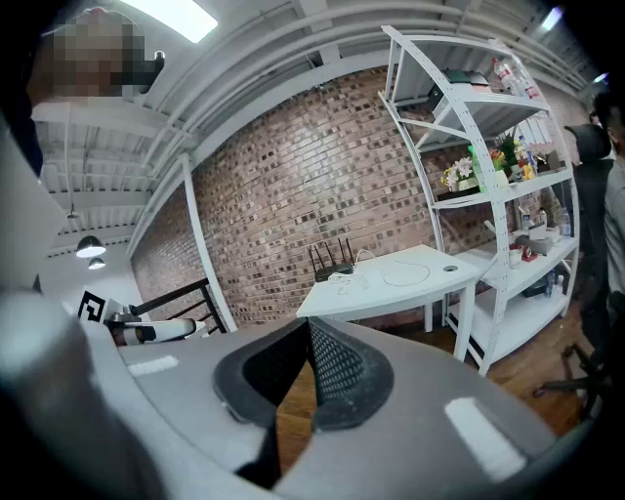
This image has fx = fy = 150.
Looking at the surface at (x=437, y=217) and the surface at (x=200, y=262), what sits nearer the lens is the surface at (x=437, y=217).
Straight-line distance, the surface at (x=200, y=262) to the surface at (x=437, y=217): 2.5 m.
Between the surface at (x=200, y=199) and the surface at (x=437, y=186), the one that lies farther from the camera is the surface at (x=200, y=199).
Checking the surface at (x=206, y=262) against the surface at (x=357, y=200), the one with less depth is the surface at (x=357, y=200).
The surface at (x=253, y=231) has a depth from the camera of 1.3 m.
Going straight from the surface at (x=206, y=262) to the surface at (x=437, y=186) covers 2.2 m.
